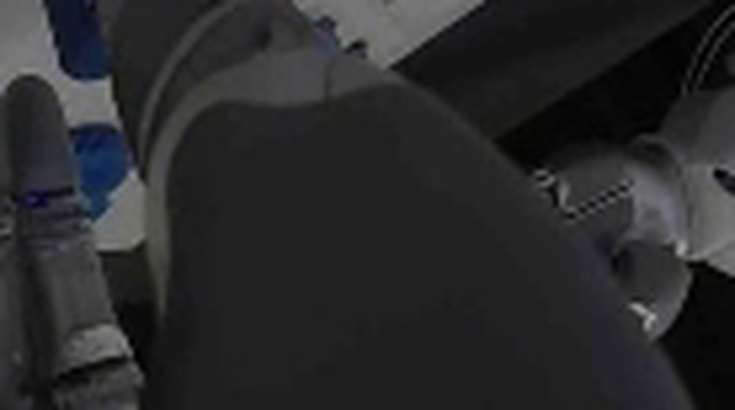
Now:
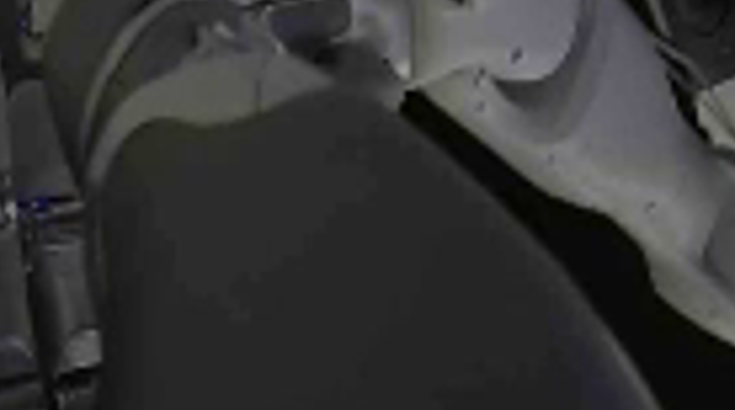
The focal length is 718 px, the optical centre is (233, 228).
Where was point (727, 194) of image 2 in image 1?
out of view
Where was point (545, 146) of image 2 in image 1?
out of view
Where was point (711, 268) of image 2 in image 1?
out of view
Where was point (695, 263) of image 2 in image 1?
out of view
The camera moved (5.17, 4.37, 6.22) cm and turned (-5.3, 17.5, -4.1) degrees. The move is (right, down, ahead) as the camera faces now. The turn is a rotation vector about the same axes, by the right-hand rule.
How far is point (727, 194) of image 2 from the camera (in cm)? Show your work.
In image 1: out of view, so can't triangulate
Depth ≈ 47.2 cm
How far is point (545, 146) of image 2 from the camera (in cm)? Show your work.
In image 1: out of view, so can't triangulate
Depth ≈ 41.6 cm
